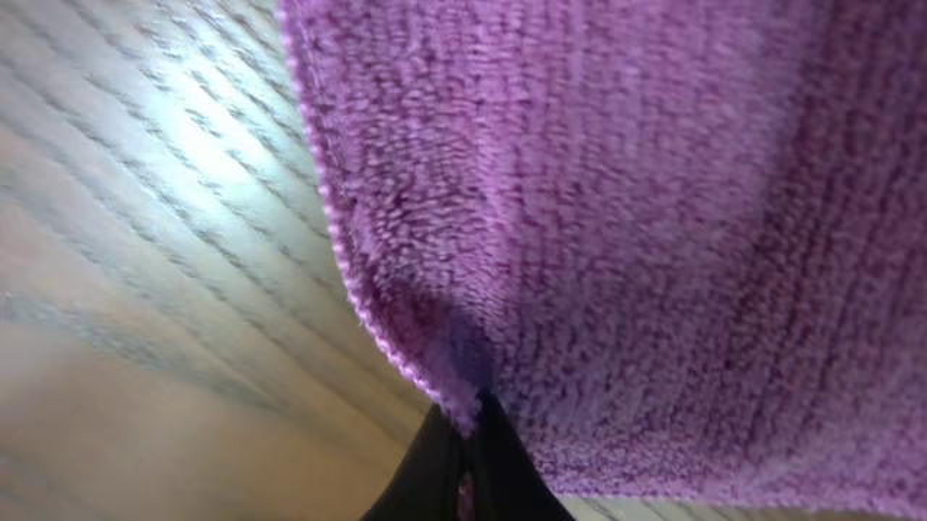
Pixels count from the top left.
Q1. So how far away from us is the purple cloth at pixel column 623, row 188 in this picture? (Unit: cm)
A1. About 7.5 cm

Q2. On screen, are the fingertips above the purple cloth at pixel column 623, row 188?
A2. No

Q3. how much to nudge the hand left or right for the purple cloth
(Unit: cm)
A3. Right 2.6 cm

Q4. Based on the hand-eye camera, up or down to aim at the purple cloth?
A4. Up

